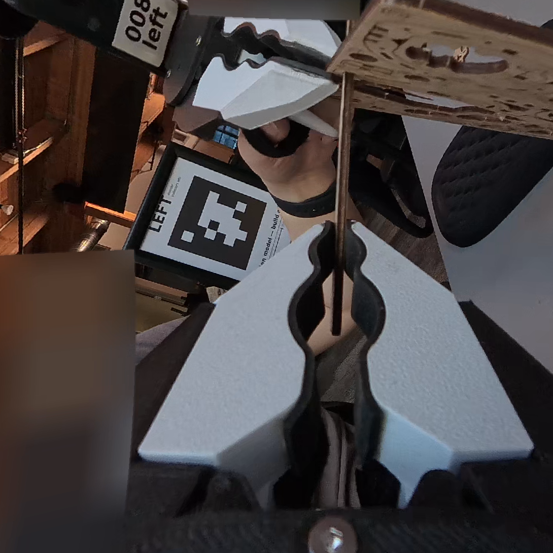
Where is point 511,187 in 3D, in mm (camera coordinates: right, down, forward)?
(174, -65, 270)

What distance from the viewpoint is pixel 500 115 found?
0.449 ft

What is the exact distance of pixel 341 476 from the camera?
0.384 meters

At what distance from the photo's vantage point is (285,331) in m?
0.089

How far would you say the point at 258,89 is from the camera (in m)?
0.158

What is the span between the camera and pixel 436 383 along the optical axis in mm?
72

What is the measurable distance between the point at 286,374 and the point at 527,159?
10.54 inches

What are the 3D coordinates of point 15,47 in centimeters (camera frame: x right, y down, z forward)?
(-211.2, -194.0, 377.2)

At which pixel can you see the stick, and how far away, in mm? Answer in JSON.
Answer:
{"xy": [343, 150], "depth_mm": 126}

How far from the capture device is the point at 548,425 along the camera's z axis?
62 millimetres

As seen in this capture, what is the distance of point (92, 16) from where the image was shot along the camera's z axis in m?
0.220

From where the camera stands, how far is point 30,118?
5272mm
